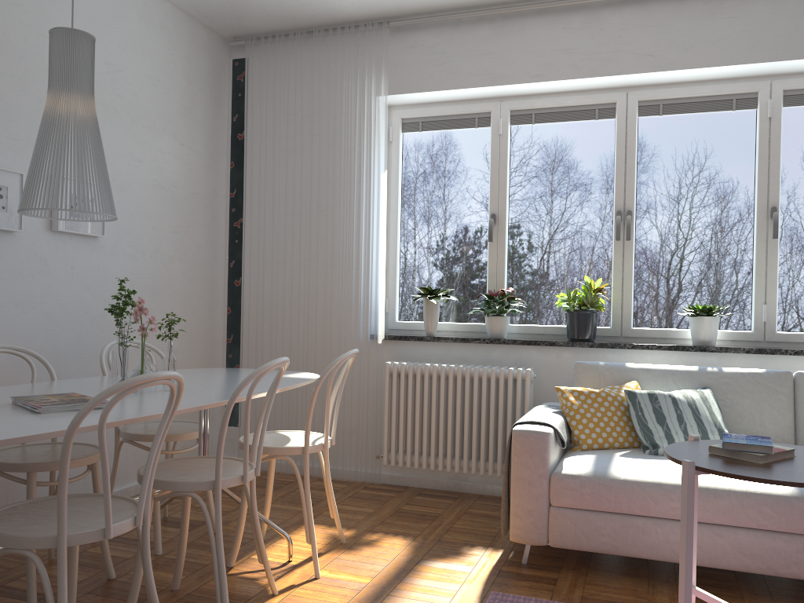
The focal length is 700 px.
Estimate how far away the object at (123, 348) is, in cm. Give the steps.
Opposite edges: (121, 311), (125, 378)
Physical size ≈ 24.2 cm
Size in pixels = √((125 - 121)² + (378 - 311)²) = 67 px
Distance = focal length · physical size / size in pixels = 700 · 24.2 / 67 = 252.8 cm
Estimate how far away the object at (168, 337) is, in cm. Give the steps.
Opposite edges: (179, 316), (164, 370)
Physical size ≈ 21.0 cm
Size in pixels = √((179 - 164)² + (370 - 316)²) = 56 px
Distance = focal length · physical size / size in pixels = 700 · 21.0 / 56 = 262.5 cm
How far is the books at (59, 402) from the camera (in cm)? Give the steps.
Opposite edges: (20, 406), (106, 401)
Physical size ≈ 26.6 cm
Size in pixels = √((106 - 20)² + (406 - 401)²) = 86 px
Distance = focal length · physical size / size in pixels = 700 · 26.6 / 86 = 216.5 cm
